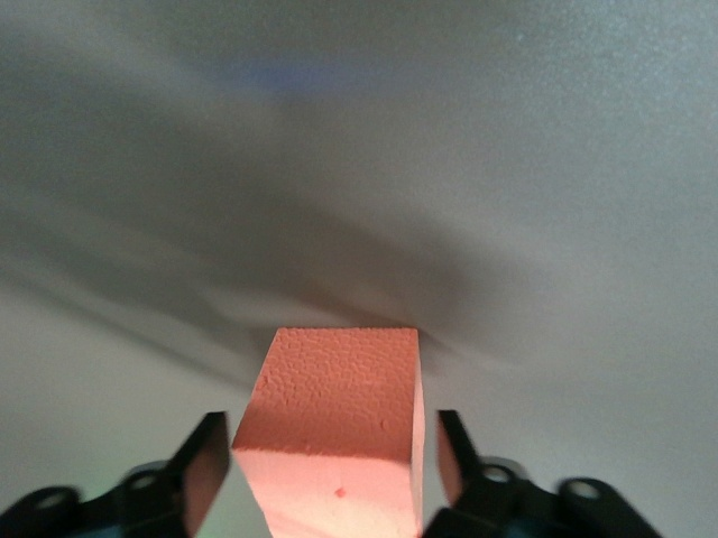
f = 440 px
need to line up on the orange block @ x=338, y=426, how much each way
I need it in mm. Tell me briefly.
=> 3 millimeters to the right and 14 millimeters up.
